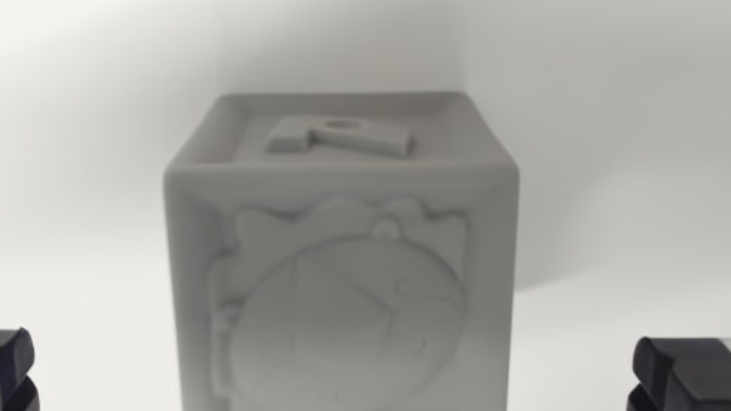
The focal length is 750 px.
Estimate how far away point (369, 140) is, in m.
0.132
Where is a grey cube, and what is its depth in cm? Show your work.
Position in the image: (342, 226)
Opposite edges: (173, 280), (513, 277)
Span in pixels = sqrt((513 - 173)**2 + (280 - 277)**2) = 340 px
Physical span ~ 5.4 cm
Distance = focal length * physical span / span in pixels = 750 * 5.4 / 340 = 11.9 cm
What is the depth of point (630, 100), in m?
0.164
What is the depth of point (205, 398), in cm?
12.4
